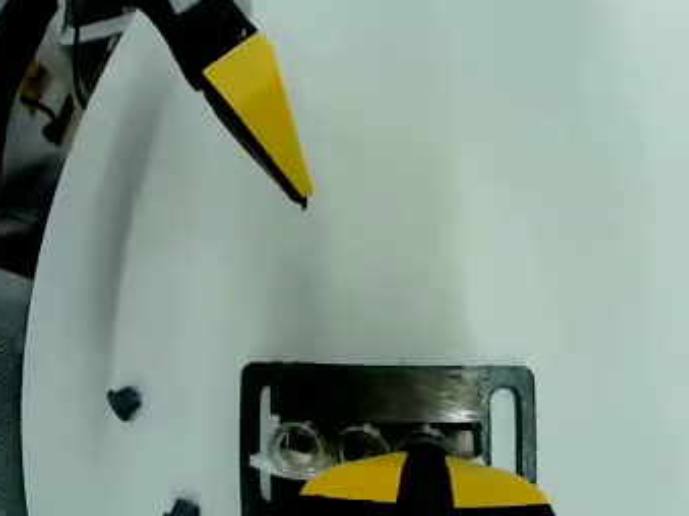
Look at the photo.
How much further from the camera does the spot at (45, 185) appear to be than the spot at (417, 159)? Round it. About 12 cm further away.
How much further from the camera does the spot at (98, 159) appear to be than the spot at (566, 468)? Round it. About 11 cm further away.
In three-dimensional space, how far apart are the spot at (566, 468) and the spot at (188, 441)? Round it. It's about 19 cm.
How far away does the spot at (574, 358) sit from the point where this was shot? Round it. Estimated at 18 cm.
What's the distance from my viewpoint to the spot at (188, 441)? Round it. 21 cm, roughly.
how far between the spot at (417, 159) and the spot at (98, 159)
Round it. It comes to 23 cm.
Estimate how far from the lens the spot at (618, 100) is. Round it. 22 cm from the camera.
